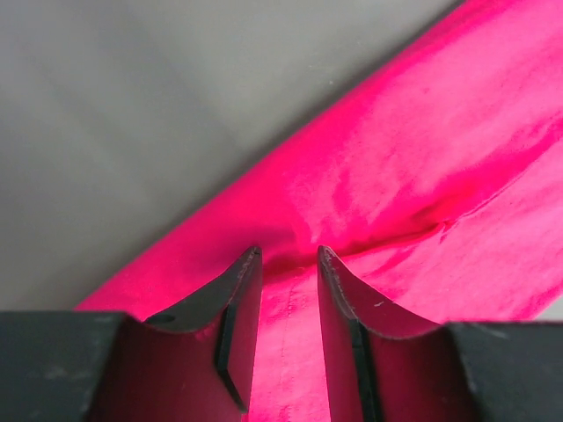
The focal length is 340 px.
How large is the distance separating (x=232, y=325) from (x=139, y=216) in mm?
90

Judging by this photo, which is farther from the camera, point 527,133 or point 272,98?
point 527,133

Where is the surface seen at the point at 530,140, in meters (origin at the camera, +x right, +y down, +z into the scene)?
(0.141, -0.041, 0.196)

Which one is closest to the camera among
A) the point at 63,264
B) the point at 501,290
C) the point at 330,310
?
the point at 330,310

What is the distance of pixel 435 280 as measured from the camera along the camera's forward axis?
20.8cm

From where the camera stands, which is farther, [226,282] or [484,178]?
[484,178]

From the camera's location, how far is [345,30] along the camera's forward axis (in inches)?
5.83

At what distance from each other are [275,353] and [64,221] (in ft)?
0.385

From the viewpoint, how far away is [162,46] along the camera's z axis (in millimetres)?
130

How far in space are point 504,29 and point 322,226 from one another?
0.437ft

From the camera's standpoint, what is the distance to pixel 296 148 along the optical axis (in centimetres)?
14.9

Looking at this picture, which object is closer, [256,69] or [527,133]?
[256,69]

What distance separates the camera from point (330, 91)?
0.506ft

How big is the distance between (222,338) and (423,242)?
0.151 meters

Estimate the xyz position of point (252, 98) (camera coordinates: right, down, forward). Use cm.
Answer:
(-1.4, -4.8, 14.5)

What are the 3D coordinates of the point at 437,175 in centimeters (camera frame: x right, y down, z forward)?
(7.9, -1.9, 17.9)

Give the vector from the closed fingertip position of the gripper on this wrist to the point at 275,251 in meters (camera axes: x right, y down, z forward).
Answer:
(-0.006, -0.001, 0.009)

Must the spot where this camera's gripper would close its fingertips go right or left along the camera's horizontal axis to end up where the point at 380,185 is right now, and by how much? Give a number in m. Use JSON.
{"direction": "right", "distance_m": 0.045}

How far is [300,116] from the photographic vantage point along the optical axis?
0.153 metres

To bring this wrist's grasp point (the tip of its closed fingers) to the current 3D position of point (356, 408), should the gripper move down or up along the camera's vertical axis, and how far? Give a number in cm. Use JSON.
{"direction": "down", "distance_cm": 1.9}

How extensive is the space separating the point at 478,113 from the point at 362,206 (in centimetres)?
8.1

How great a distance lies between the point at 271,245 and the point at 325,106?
6.8 centimetres

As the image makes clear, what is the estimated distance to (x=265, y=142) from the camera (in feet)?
0.501

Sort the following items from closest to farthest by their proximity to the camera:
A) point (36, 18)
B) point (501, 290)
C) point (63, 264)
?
point (36, 18), point (63, 264), point (501, 290)

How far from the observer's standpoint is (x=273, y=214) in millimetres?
152

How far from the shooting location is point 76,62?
123 millimetres

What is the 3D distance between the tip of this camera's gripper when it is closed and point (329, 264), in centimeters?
3.2
